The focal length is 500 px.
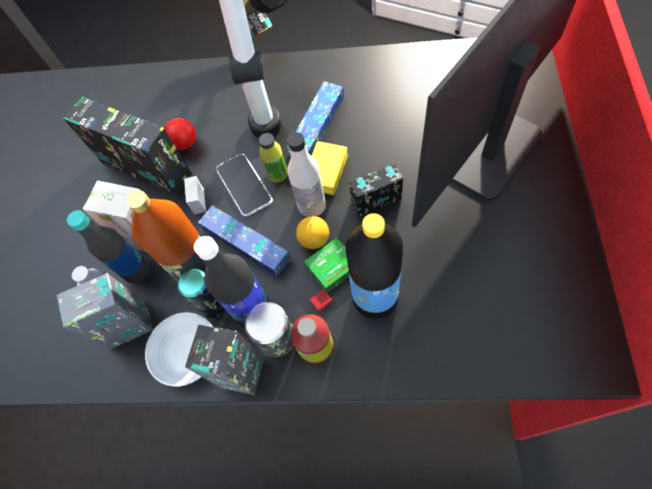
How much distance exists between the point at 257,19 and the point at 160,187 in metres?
0.464

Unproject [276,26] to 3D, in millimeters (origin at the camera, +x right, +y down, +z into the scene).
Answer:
(-254, -1122, 2583)

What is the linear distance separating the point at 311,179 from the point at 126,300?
0.403 metres

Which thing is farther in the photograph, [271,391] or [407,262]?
[407,262]

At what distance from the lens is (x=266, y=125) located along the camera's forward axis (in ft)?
3.720

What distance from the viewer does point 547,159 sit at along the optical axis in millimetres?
1067

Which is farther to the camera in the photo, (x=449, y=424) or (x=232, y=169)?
(x=449, y=424)

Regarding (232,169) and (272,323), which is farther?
(232,169)

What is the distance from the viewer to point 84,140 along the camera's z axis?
1089 mm

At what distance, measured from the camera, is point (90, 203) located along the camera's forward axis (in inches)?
36.57

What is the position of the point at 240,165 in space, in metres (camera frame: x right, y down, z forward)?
(-0.193, -0.177, 1.127)

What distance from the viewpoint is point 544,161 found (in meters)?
1.065

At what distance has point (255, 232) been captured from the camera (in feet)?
3.339

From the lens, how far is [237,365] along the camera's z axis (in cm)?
79.4

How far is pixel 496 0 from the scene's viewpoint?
7.118 feet

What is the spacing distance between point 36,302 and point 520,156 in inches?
41.73

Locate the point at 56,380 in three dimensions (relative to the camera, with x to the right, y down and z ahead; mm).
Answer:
(-519, 261, 966)

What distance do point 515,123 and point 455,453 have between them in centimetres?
110.8

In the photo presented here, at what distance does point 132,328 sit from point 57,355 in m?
0.177

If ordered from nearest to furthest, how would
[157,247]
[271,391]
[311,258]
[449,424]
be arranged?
1. [157,247]
2. [271,391]
3. [311,258]
4. [449,424]

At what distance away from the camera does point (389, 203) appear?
1.055m

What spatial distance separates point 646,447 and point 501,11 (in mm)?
1567

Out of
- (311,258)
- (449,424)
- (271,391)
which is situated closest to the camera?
(271,391)
